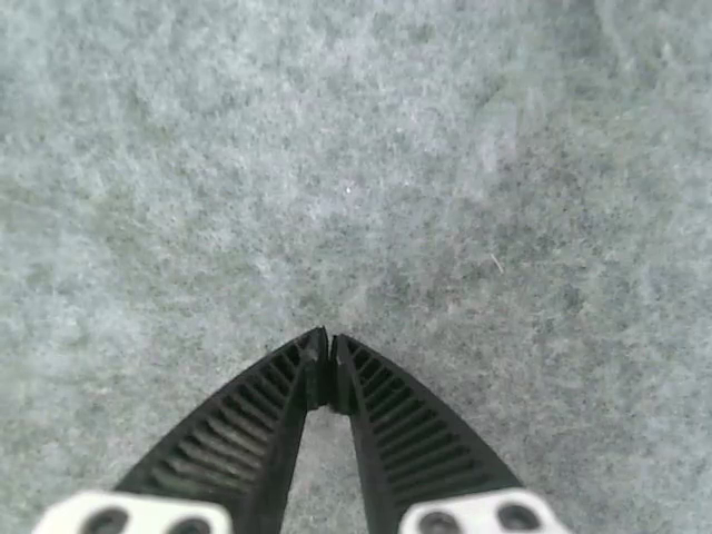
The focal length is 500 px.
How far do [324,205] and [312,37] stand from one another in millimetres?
40

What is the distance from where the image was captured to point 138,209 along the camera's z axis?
0.121 metres

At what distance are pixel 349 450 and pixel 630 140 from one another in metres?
0.106

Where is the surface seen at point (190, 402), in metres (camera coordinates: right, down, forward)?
(-0.043, 0.033, 0.124)

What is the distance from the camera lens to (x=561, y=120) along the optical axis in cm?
12.7

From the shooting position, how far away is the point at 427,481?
0.083 metres

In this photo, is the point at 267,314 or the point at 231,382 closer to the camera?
the point at 231,382

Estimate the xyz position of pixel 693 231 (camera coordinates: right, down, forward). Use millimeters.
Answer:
(85, -10, 132)

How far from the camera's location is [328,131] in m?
0.124

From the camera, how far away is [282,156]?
0.123 meters

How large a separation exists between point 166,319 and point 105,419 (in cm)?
2.9

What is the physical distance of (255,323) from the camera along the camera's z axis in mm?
124

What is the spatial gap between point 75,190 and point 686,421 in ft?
0.547

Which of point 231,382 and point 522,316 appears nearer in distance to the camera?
point 231,382

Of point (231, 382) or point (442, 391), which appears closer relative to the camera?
point (231, 382)

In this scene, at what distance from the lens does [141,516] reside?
0.071m

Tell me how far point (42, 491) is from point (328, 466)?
0.070 meters

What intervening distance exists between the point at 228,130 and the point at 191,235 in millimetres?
27

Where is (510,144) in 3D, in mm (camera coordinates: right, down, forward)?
(36, -31, 127)

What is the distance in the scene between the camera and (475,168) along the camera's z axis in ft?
0.415

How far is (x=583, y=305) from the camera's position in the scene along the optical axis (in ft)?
0.429
